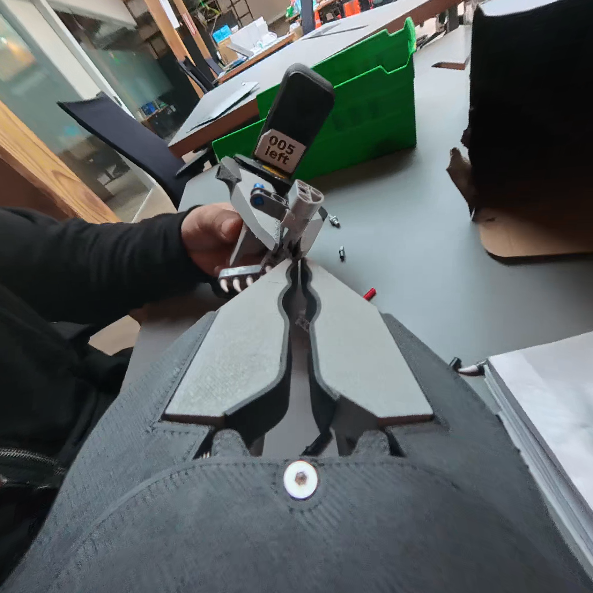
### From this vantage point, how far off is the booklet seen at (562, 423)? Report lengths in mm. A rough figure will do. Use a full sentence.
In this image, the depth of the booklet seen at (562, 423) is roughly 119 millimetres.

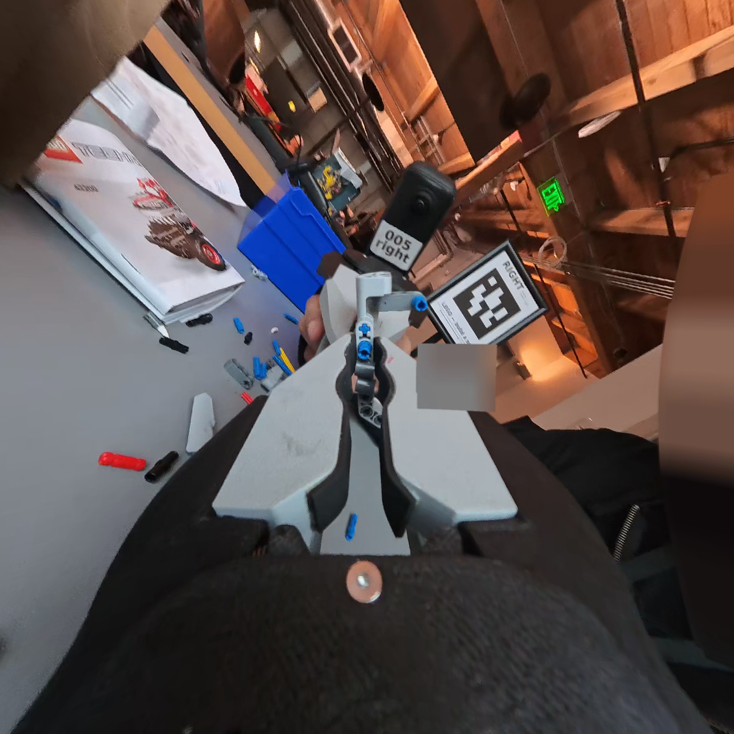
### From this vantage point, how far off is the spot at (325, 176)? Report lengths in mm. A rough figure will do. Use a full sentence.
In this image, the depth of the spot at (325, 176) is roughly 856 millimetres.

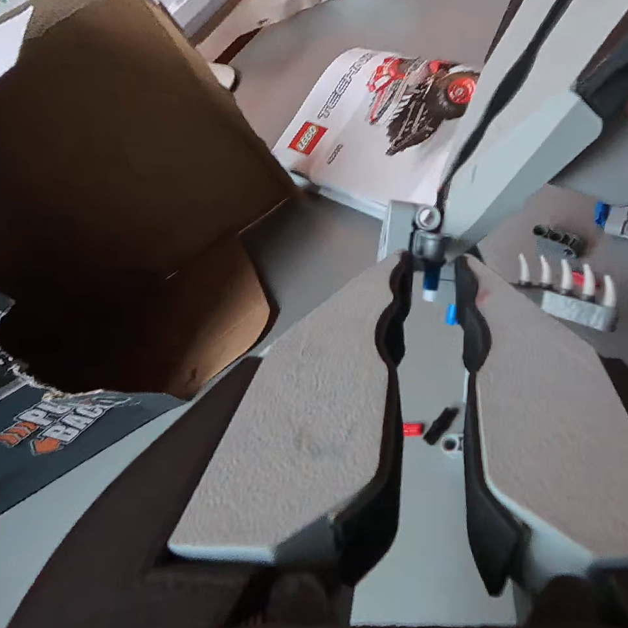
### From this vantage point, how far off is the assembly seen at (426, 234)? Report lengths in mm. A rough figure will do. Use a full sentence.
In this image, the depth of the assembly seen at (426, 234) is roughly 152 millimetres.

